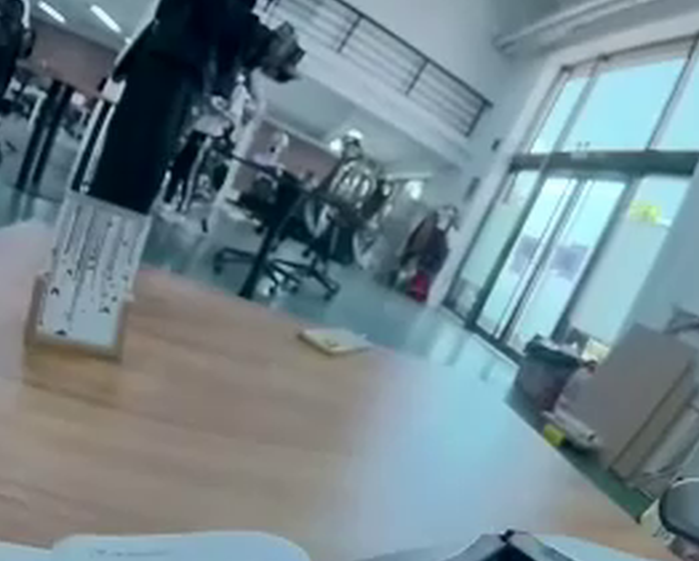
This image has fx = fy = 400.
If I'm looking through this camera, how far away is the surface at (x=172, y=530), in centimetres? About 24.7 cm
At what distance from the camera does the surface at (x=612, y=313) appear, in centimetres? About 301.0 cm
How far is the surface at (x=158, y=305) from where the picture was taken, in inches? About 24.4 in
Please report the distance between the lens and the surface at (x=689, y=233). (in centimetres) About 233.5 cm
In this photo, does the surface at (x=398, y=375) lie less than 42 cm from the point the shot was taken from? No
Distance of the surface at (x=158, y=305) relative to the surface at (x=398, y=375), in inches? About 16.6 in
